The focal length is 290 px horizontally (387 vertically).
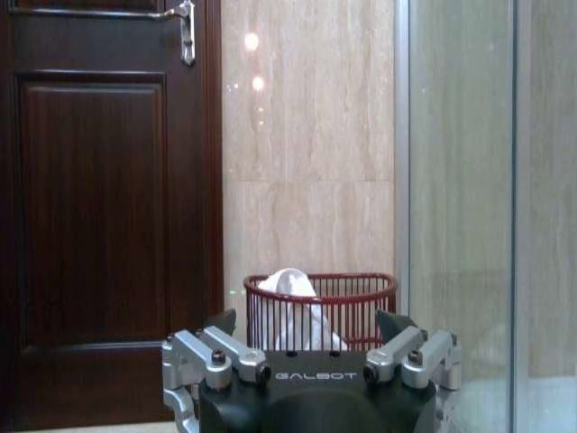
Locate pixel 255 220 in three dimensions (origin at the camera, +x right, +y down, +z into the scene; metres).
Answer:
(-0.104, -0.001, 0.827)

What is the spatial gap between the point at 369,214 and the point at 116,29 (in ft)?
2.880

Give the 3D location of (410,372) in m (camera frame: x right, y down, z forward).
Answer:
(0.052, 0.050, 0.128)

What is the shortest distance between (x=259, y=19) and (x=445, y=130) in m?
0.547

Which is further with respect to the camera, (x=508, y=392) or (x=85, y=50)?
(x=85, y=50)

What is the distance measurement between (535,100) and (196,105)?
2.725 feet

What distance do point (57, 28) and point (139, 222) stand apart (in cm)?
49.9

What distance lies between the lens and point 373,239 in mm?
854

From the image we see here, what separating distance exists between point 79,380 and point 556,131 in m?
1.242

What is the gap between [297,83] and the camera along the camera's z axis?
0.836 m

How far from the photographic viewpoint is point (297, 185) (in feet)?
2.743

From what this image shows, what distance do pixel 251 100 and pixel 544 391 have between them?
773 millimetres

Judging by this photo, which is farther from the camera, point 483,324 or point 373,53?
point 373,53

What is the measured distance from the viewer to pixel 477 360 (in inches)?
22.22

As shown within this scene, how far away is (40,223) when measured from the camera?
87.8cm

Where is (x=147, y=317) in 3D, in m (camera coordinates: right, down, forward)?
(-0.454, 0.228, 0.909)

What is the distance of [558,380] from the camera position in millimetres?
426

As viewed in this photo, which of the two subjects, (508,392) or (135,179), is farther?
(135,179)

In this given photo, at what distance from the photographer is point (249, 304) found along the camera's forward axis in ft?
2.357

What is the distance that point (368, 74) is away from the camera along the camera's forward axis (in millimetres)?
852

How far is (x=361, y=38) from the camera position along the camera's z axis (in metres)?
0.850
